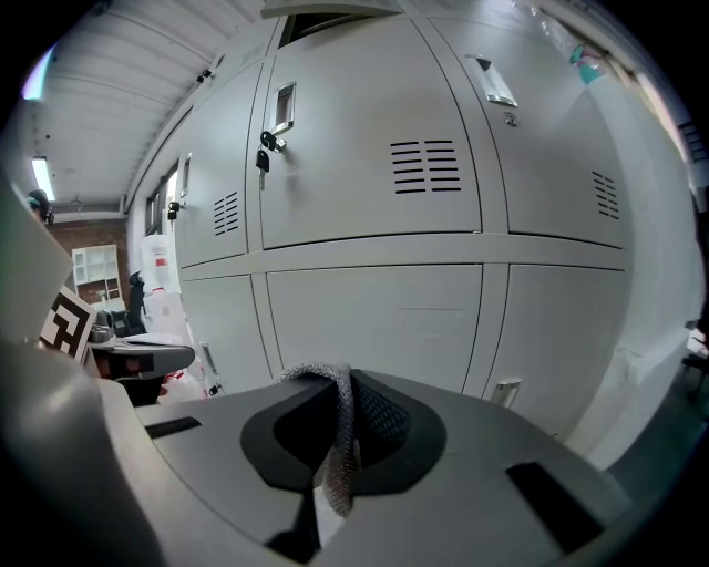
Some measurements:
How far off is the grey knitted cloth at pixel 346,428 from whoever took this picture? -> approximately 8.2 cm
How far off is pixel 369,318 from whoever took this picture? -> approximately 18.6 cm
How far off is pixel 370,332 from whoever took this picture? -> approximately 18.9 cm
